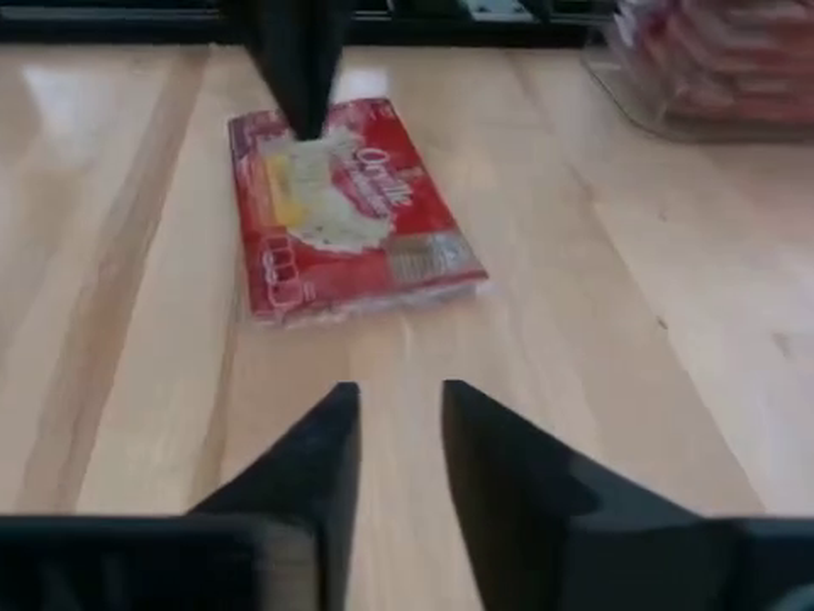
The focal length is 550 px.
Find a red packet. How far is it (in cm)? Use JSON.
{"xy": [355, 243], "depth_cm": 25.3}
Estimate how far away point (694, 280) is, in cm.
26.0
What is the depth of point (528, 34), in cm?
43.8
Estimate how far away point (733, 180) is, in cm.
31.7
